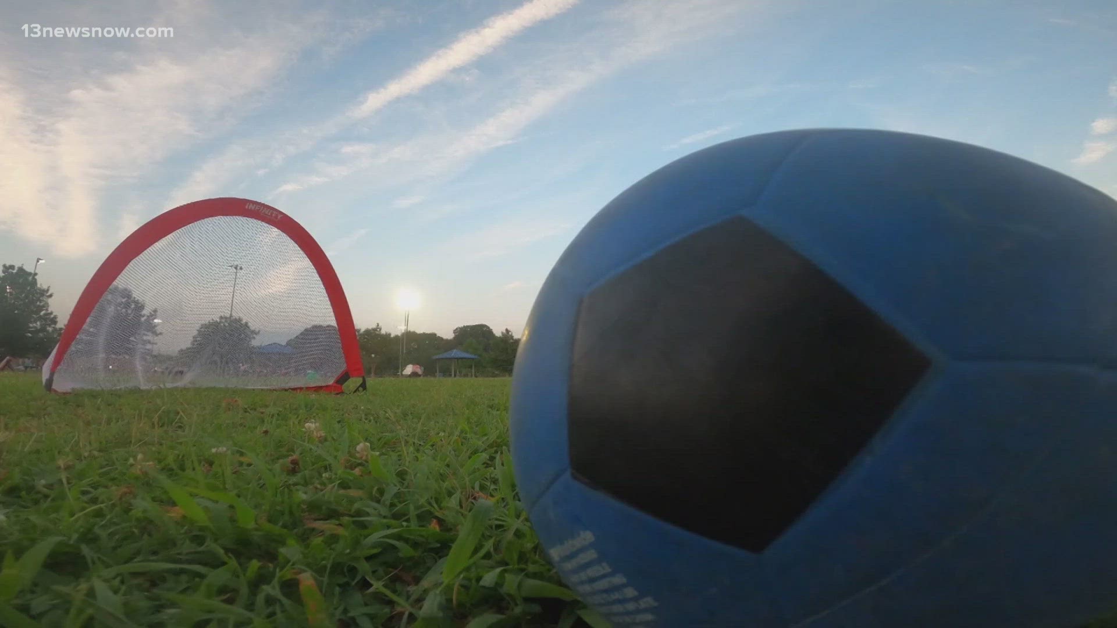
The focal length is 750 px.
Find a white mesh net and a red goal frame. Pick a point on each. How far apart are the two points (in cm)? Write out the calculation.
White mesh net: pixel (210, 316), depth ≈ 292.6 cm
Red goal frame: pixel (191, 217), depth ≈ 289.2 cm
Difference in the image plane ≈ 38.6 cm
Depth difference = 292.6 - 289.2 = 3.4 cm
Straight-line distance = √(difference in the image plane² + depth difference²) = √(38.6² + 3.4²) = 38.7 cm
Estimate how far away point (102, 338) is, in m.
2.791
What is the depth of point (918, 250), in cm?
79.2
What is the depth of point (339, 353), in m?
3.100
